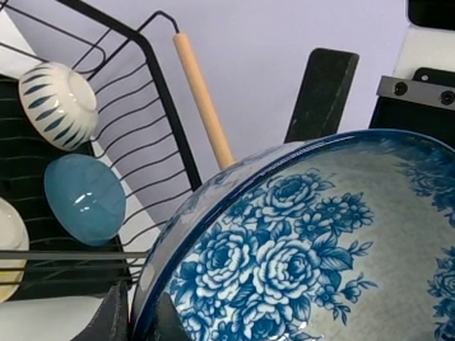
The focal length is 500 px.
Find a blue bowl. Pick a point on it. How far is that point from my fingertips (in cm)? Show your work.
Where the fingertips would meet: at (145, 300), depth ~ 14.9 cm
Blue bowl: at (83, 190), depth ~ 56.8 cm
Forward = object depth - fingertip depth = 56.8 - 14.9 = 41.9 cm
Right of the fingertips ~ -8.7 cm
Down from the fingertips ~ -7.6 cm
Total distance = sqrt(forward**2 + right**2 + down**2) = sqrt(41.9**2 + (-8.7)**2 + (-7.6)**2) = 43.5 cm
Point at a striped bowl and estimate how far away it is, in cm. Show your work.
Position in the image: (57, 98)
Edges: (36, 68), (85, 142)
Size in pixels = sqrt((85 - 36)**2 + (142 - 68)**2) = 89 px
Actual size ~ 10.4 cm
Distance from the camera = focal length * actual size / size in pixels = 500 * 10.4 / 89 = 58.4 cm
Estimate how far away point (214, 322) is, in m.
0.175
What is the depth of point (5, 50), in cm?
71.5
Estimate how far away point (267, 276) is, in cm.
17.8
